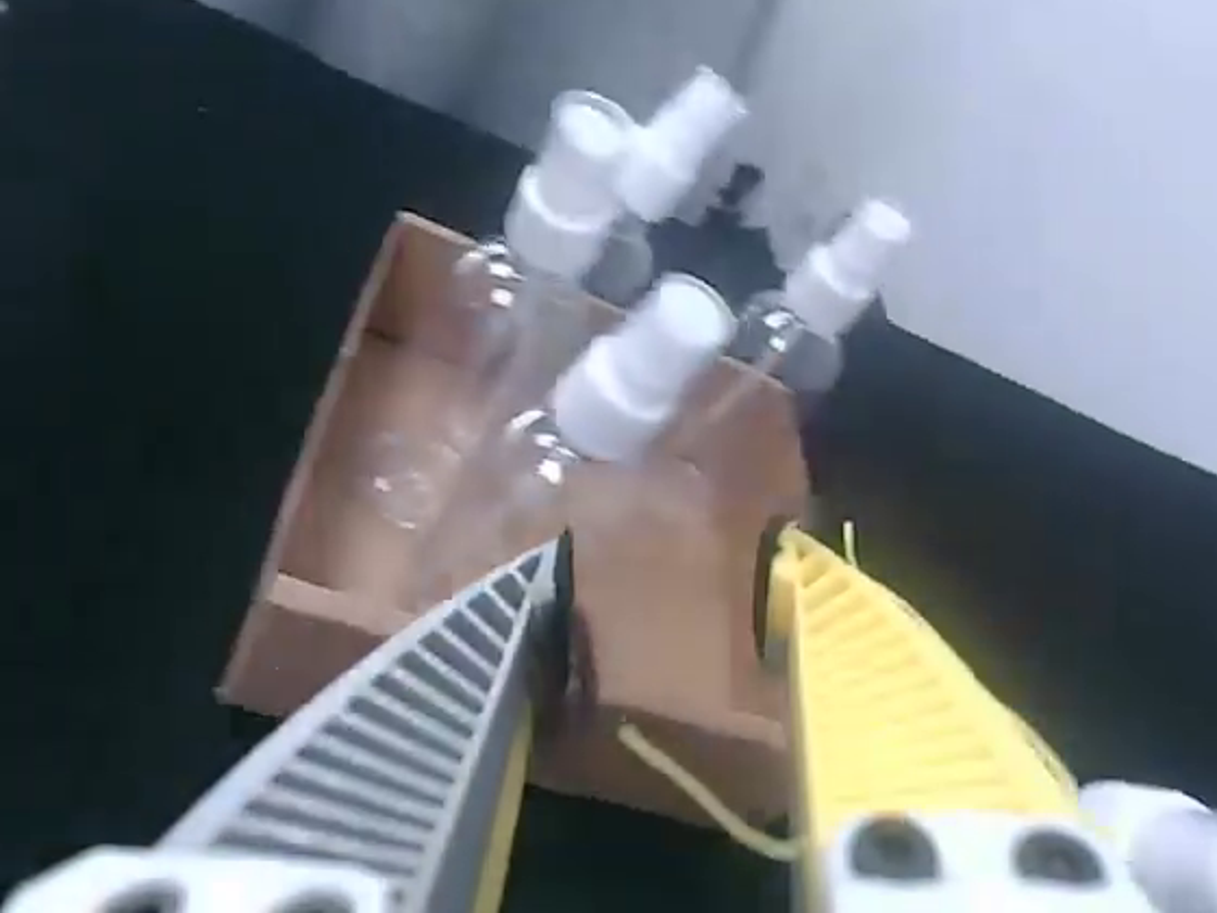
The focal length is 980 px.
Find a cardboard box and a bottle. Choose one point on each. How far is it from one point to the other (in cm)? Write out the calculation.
Cardboard box: at (663, 598), depth ≈ 34.4 cm
Bottle: at (668, 151), depth ≈ 28.5 cm
Offset across the image ≈ 14.2 cm
Depth offset = 34.4 − 28.5 = 5.9 cm
Distance = √(offset across the image² + depth offset²) = √(14.2² + 5.9²) = 15.4 cm
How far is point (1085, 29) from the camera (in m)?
0.617
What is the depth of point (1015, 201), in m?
0.683
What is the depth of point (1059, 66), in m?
0.632
